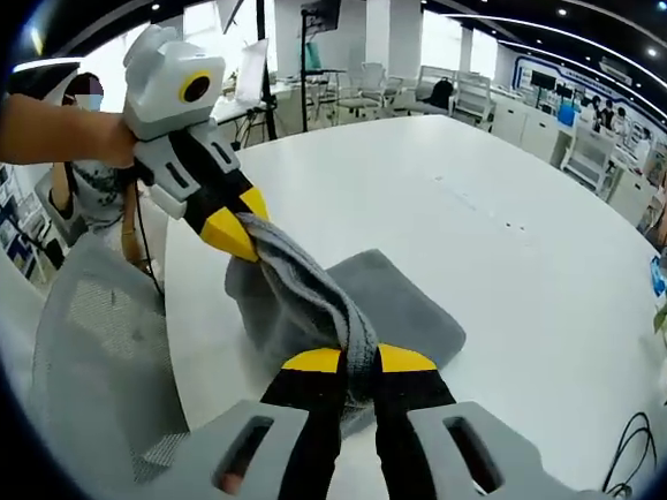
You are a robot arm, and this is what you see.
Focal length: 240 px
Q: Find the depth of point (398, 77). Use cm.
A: 289.7 centimetres
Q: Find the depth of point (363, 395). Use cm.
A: 10.1 centimetres
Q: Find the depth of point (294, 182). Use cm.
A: 52.2 centimetres
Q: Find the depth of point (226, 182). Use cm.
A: 18.5 centimetres
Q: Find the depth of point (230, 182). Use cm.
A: 18.7 centimetres
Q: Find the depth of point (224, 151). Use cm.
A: 19.1 centimetres
